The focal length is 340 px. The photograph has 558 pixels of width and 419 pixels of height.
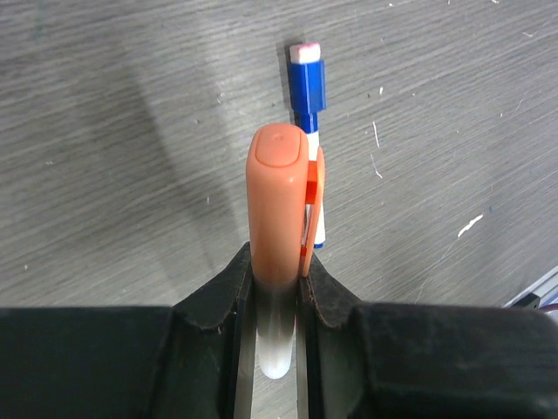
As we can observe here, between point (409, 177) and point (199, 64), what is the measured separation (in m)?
0.15

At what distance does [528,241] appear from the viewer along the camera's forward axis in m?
0.36

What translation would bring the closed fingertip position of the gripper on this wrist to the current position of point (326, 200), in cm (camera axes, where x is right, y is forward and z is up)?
(3.0, 5.3, 2.3)

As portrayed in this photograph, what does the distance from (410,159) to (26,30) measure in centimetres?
20.4

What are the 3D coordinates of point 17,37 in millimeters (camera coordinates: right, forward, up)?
(-87, 111, 57)

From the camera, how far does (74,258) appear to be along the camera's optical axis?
0.15 metres

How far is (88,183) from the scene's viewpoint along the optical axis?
0.14m

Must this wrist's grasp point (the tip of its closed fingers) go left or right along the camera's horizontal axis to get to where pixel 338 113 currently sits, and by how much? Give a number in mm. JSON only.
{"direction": "right", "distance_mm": 34}

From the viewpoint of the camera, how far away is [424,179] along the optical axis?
0.24 metres

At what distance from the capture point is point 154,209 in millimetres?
156

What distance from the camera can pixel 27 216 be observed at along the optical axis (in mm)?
133

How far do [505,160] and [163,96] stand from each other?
27.2 centimetres

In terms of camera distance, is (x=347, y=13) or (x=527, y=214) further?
(x=527, y=214)

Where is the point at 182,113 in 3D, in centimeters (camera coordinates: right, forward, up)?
(-4.1, 14.5, 4.2)

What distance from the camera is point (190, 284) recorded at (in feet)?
0.59

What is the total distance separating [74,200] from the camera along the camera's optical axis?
0.14 meters

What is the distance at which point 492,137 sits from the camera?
0.844 feet

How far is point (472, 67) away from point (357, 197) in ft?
0.37

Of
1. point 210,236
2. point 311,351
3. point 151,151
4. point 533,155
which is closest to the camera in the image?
point 311,351

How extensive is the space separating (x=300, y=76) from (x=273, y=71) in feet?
0.04

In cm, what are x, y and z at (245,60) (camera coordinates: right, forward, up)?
(-1.5, 14.9, 6.6)

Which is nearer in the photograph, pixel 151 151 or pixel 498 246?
pixel 151 151

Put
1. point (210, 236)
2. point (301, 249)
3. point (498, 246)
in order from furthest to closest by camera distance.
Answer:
point (498, 246), point (210, 236), point (301, 249)

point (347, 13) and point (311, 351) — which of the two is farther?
point (347, 13)

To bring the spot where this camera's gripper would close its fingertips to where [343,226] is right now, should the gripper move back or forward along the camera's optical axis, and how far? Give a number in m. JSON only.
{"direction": "forward", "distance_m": 0.068}

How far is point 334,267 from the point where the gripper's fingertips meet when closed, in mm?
91
